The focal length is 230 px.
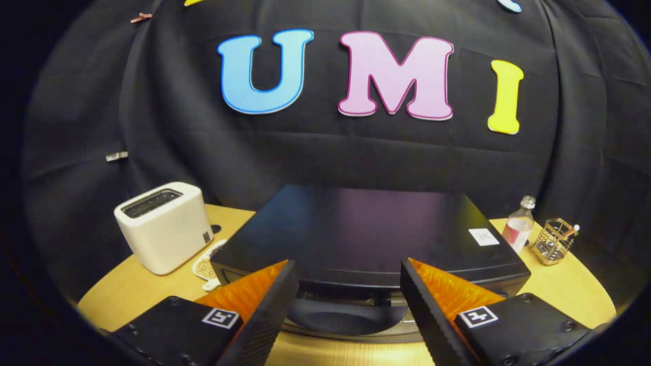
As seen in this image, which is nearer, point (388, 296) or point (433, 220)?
point (388, 296)

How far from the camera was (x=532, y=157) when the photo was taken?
1.975 feet

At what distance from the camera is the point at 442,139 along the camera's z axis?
642 mm

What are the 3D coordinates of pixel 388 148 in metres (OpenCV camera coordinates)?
(0.196, -0.121, 0.681)

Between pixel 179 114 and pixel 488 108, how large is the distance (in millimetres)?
1139

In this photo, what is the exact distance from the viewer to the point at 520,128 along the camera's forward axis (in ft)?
1.893

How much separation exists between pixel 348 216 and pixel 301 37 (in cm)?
66.3

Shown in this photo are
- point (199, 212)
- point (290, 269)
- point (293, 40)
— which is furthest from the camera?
point (293, 40)

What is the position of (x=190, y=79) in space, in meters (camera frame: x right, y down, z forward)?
(-0.536, -0.440, 0.677)

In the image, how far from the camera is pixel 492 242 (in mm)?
197

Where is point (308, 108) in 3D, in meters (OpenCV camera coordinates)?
(-0.058, -0.263, 0.671)

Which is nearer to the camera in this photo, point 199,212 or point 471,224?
point 471,224

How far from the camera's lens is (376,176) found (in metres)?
0.718

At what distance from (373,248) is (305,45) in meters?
0.699

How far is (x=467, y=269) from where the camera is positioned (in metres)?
0.168

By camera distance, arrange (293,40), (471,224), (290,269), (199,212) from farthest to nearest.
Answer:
(293,40) > (199,212) > (471,224) > (290,269)

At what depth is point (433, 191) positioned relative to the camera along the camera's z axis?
0.709 meters

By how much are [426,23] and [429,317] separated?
0.838 metres

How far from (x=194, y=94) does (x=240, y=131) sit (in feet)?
0.901

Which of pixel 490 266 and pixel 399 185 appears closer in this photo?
pixel 490 266

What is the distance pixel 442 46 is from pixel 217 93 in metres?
0.790

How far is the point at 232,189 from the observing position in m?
0.812

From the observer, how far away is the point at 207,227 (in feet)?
1.699
